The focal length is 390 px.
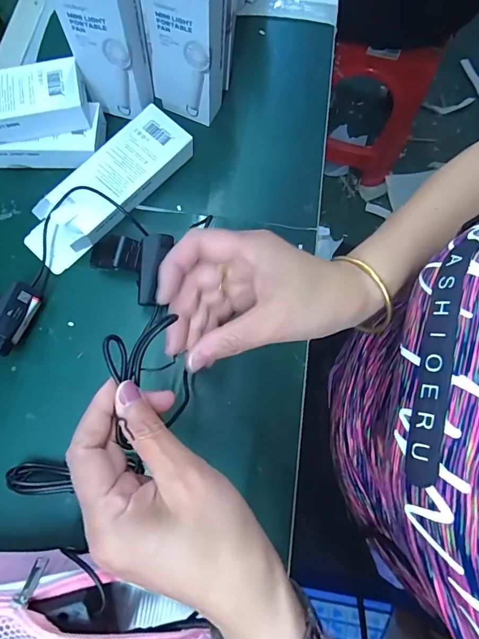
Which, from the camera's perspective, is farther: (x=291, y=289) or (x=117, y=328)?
(x=117, y=328)

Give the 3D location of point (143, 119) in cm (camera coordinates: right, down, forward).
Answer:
(-10.9, -22.7, 41.1)

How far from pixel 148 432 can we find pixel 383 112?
148.9cm

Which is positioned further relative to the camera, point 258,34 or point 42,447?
point 258,34

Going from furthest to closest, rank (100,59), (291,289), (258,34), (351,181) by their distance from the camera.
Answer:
(351,181) > (258,34) > (100,59) > (291,289)

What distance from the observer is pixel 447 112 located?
4.313ft

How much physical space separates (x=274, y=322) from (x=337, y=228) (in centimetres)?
105.2

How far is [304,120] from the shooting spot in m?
0.484

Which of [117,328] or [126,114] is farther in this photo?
[126,114]

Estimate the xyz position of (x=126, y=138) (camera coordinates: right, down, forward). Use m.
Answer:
(-0.126, -0.203, 0.406)

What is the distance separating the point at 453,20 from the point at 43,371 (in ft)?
3.433

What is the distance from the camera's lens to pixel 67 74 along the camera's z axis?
14.66 inches

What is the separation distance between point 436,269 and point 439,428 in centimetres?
9.1

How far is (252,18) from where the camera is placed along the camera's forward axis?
1.642 feet

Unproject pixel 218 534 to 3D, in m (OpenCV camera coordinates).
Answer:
(-0.012, 0.102, 0.202)

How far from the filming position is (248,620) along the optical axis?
0.675 ft

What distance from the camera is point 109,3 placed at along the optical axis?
0.306 m

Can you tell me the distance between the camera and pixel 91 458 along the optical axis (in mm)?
210

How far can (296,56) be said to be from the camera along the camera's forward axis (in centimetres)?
48.8

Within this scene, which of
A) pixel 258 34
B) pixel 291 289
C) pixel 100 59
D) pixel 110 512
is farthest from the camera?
pixel 258 34

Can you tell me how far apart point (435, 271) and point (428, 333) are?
39 mm

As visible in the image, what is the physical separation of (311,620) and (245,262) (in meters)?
0.196

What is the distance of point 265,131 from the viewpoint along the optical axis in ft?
1.588
